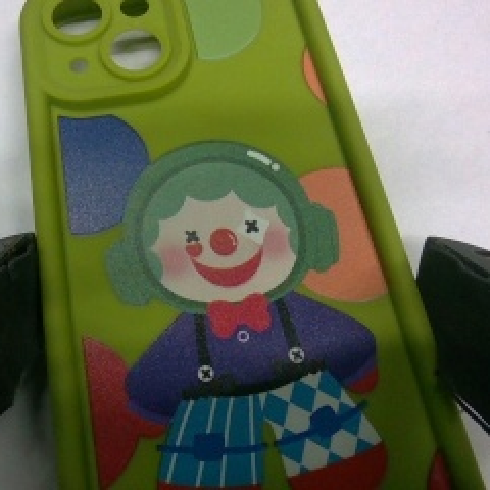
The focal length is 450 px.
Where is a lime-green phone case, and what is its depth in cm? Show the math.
Position in the image: (241, 352)
Opposite edges: (41, 260), (395, 232)
Size in pixels = sqrt((395 - 41)**2 + (260 - 232)**2) = 355 px
Real size ~ 7.2 cm
Depth = focal length * real size / size in pixels = 450 * 7.2 / 355 = 9.1 cm
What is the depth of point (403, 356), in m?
0.083
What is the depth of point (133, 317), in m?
0.091
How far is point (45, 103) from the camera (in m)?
0.104
